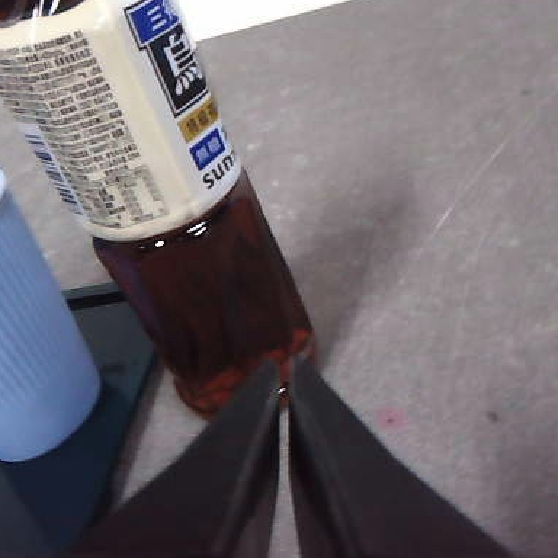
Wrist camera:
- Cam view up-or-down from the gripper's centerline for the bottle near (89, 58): up
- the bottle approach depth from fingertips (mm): 76
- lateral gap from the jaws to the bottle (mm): left by 52
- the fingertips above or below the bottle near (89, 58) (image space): below
